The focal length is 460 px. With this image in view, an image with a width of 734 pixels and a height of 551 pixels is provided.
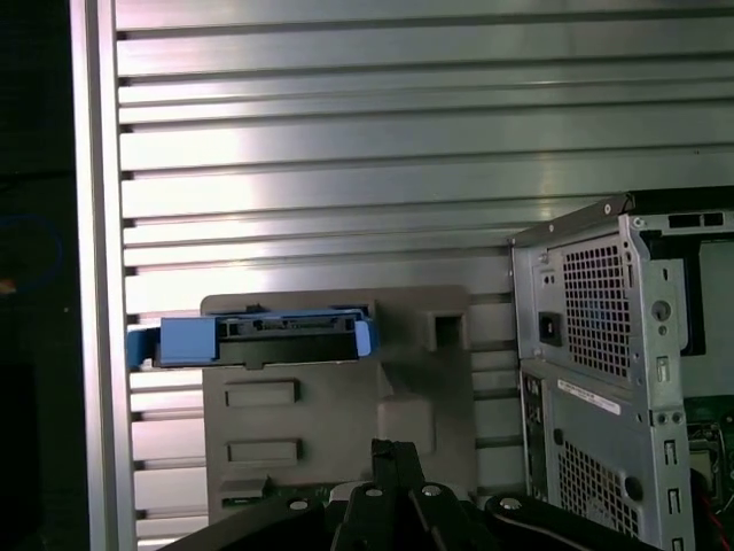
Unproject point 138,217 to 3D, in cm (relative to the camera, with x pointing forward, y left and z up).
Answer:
(37.5, 19.1, 5.3)

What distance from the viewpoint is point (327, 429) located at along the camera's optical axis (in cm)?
36.4

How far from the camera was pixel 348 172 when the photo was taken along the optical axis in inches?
14.97

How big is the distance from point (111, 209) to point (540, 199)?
0.36 meters

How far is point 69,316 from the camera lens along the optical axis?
1.16 metres

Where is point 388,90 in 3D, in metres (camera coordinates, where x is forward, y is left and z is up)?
(0.383, -0.018, 0.162)

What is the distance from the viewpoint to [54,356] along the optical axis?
3.781 feet

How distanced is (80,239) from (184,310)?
0.10 meters

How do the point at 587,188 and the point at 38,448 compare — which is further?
the point at 38,448

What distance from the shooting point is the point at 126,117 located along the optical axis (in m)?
0.38

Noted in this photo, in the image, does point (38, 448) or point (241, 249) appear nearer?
point (241, 249)

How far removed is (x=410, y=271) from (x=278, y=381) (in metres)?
0.14

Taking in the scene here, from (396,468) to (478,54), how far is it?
367mm

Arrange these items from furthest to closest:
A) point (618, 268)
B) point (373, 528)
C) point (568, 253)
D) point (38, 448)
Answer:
1. point (38, 448)
2. point (568, 253)
3. point (618, 268)
4. point (373, 528)

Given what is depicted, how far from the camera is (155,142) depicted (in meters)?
0.38

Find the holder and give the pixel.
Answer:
[332,413]

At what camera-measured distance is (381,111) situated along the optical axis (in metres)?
0.38

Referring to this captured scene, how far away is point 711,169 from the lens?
0.39 metres
